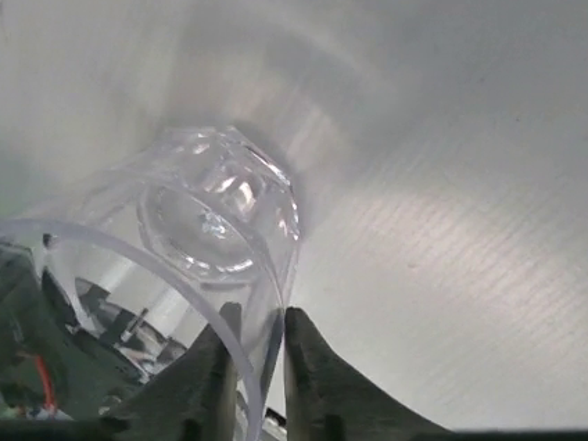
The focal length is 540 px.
Quick check: how far is point column 340, row 408 from point column 280, row 420 (centimetres)? Tell me briefly.
Estimated: 18.0 cm.
What's the difference between how far point column 280, row 420 is and how far point column 416, row 233 is from the camera (centimetres)? Answer in a sentence.
My estimate is 6.2 cm.
Give the depth of point column 21, row 179 relative to the camera. Answer in centimetres. Tell me briefly.
22.7 cm or so.
So which is further, point column 340, row 408 or point column 358, row 316? Answer in a sentence.
Point column 358, row 316, it's more distant.
